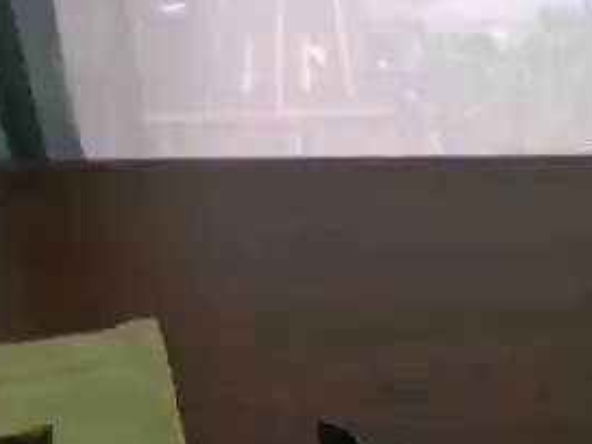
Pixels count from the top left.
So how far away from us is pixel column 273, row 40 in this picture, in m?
0.527 m
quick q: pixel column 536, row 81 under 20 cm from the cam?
nope
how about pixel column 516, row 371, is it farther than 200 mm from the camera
yep
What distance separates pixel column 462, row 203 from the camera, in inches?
16.1 in
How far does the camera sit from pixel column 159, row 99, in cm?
53.2 cm
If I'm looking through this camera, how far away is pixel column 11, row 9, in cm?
47.5 cm
